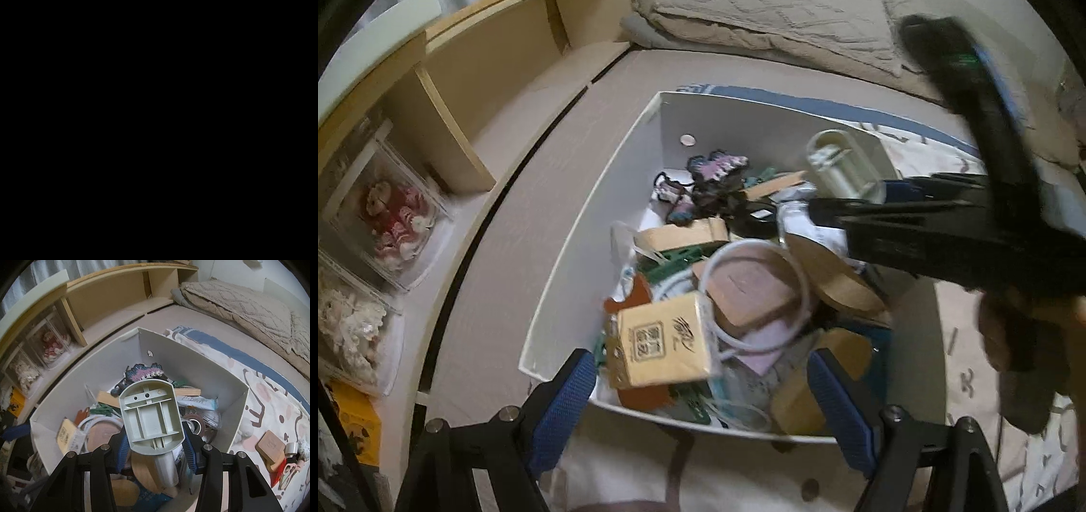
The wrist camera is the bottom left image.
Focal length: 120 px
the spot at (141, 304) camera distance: 66.8 centimeters
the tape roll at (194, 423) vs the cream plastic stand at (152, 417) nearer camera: the cream plastic stand
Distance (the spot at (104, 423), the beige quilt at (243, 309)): 74.9 centimeters
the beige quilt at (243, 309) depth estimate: 40.7 centimeters
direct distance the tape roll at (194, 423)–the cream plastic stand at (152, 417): 10.4 centimeters
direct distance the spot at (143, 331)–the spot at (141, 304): 60.1 centimeters
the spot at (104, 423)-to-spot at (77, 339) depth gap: 24.4 centimeters
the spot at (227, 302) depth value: 44.5 centimeters
